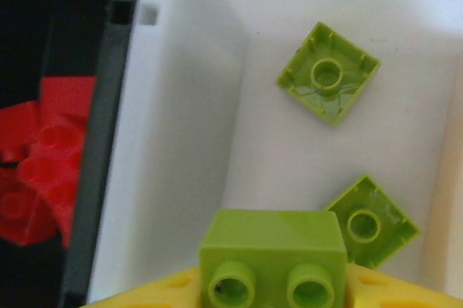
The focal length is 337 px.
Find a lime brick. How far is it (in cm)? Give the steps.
Position in the image: (273, 265)
Opposite edges: (201, 284), (345, 284)
Size in the image = 345 - 201 = 144 px
Real size ≈ 3.2 cm
Distance from the camera = focal length × real size / size in the image = 337 × 3.2 / 144 = 7.5 cm
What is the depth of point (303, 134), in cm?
16.2
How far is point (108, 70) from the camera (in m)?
0.099
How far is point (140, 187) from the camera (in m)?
0.099
